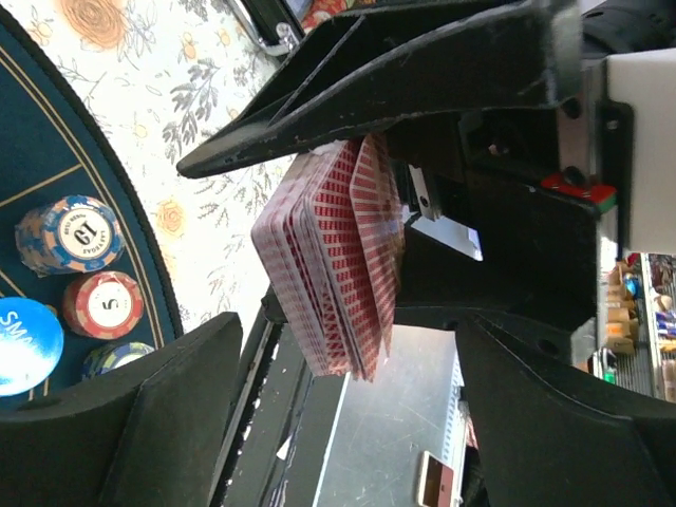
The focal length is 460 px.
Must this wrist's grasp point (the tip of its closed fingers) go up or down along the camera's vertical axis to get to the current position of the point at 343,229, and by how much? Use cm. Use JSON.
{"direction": "up", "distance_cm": 2.6}

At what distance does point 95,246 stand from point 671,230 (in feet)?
0.846

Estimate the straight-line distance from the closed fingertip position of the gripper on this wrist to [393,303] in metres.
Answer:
0.019

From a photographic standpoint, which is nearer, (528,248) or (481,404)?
(481,404)

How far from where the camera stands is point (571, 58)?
94 mm

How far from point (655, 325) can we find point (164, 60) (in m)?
4.142

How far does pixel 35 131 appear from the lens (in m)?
0.261

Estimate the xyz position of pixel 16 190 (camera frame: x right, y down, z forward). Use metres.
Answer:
(-0.173, -0.034, 0.251)

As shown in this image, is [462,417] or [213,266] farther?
[462,417]

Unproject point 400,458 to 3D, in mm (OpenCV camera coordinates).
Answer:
(86, 280, 611)

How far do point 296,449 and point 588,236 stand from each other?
14.77 inches

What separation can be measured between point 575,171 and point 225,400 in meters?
0.115

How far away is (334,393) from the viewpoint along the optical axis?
48.9 cm

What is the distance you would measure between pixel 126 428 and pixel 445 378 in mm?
765

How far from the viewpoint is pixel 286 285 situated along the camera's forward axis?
112 millimetres

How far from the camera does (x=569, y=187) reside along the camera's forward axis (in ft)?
0.414

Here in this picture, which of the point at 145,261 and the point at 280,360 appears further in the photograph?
the point at 280,360

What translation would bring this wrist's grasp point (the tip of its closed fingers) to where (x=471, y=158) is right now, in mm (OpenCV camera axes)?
(42, -53, 5)

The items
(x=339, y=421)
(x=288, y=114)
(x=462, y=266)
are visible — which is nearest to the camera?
(x=288, y=114)

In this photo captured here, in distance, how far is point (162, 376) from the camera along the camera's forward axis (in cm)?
8.9

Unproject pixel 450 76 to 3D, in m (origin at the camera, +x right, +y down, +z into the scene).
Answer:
(0.027, -0.043, 0.109)

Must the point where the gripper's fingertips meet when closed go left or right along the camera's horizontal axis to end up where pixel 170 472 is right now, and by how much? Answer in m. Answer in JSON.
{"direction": "left", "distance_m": 0.037}

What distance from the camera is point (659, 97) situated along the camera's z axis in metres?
0.103

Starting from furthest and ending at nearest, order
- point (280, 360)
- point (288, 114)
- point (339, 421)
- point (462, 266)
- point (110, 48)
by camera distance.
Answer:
point (339, 421), point (280, 360), point (110, 48), point (462, 266), point (288, 114)

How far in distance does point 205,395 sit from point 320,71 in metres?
0.103

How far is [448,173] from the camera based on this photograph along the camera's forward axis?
6.47 inches

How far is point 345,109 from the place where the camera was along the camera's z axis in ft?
0.414
